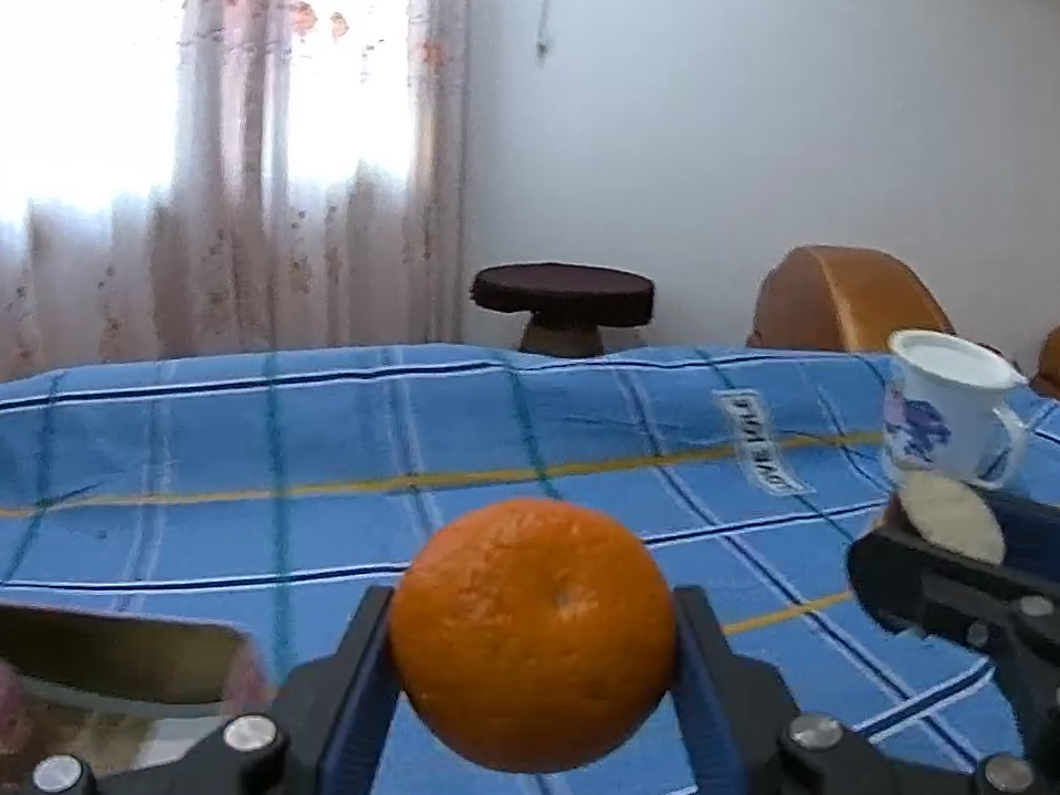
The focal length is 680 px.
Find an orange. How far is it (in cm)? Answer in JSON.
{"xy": [534, 634], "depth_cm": 9.1}
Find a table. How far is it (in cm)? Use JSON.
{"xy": [333, 451], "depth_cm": 39.2}
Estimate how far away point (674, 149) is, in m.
2.34
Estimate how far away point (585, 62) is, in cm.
229.9
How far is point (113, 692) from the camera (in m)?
0.21
